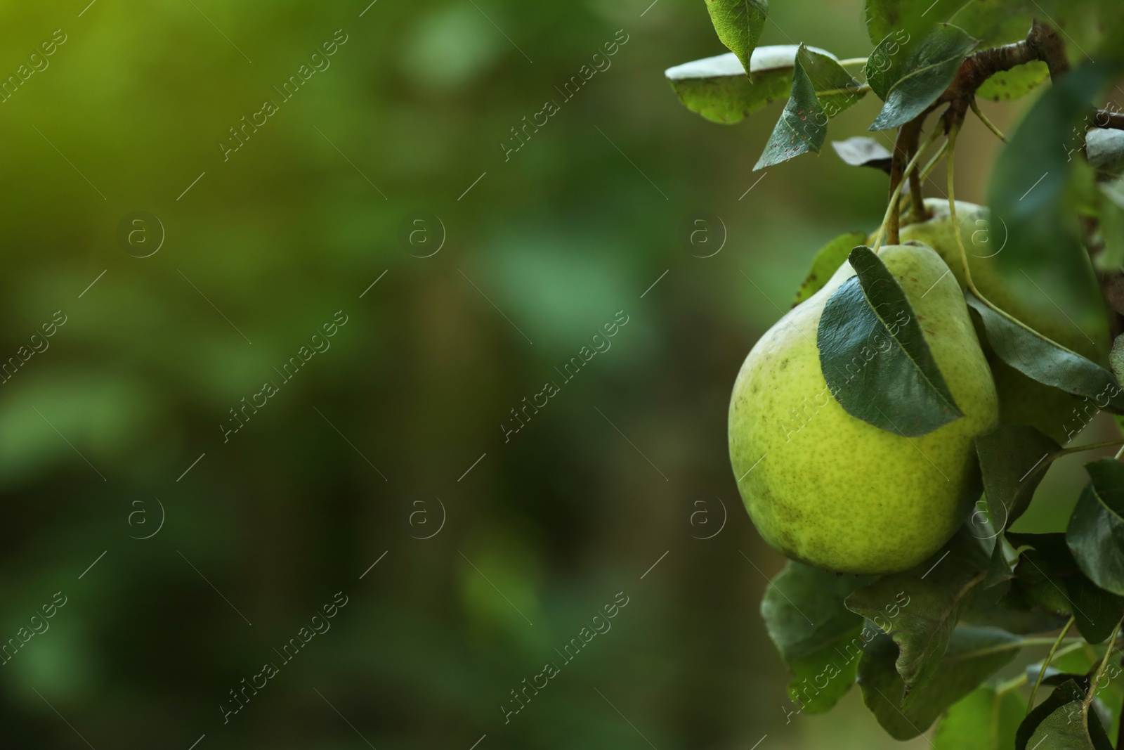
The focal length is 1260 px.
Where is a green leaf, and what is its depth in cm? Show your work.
Position in the image: (736, 89)
Edge pixels: (671, 86), (844, 71)
Size in pixels = √((844 - 671)² + (86 - 71)²) = 174 px
Physical size ≈ 5.1 cm
Distance from the camera = focal length · physical size / size in pixels = 1260 · 5.1 / 174 = 36.9 cm
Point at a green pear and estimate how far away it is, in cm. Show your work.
Position in the image: (851, 457)
Edge pixels: (804, 560), (938, 256)
Size in pixels = √((938 - 804)² + (560 - 256)²) = 332 px
Physical size ≈ 8.3 cm
Distance from the camera = focal length · physical size / size in pixels = 1260 · 8.3 / 332 = 31.5 cm
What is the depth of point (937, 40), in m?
0.292
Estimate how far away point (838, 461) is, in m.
0.307
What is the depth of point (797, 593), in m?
0.379
